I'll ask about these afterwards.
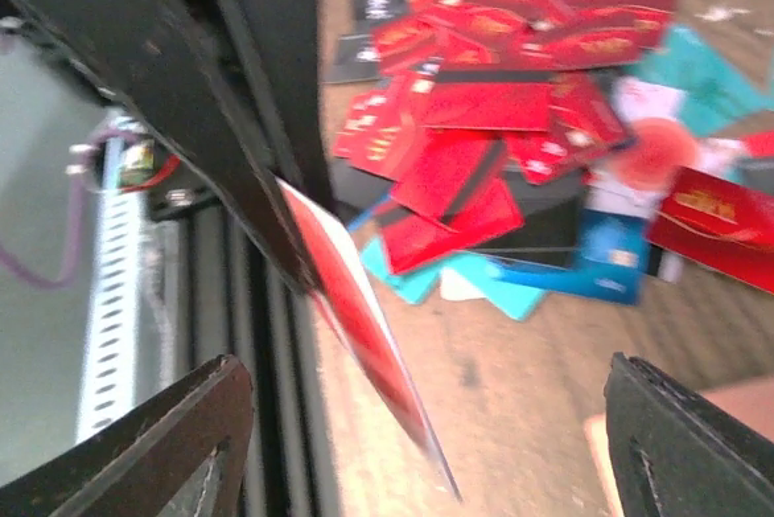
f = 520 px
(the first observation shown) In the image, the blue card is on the right.
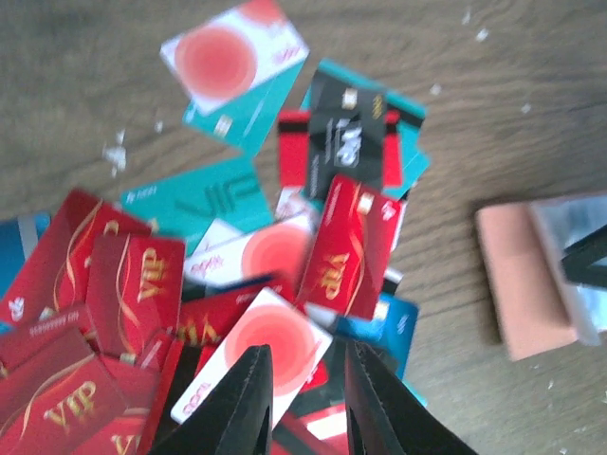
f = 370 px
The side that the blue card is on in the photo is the left.
